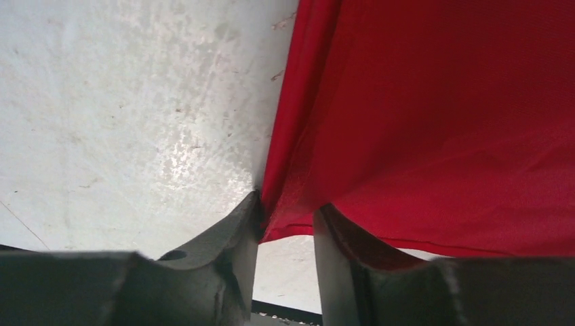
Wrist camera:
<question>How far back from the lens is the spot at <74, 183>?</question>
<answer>Somewhere near 15.2 cm.</answer>
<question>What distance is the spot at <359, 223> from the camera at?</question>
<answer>The depth is 15.8 cm.</answer>
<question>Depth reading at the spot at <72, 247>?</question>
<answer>21.0 cm from the camera.</answer>
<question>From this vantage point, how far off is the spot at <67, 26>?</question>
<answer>Maybe 9.1 cm.</answer>
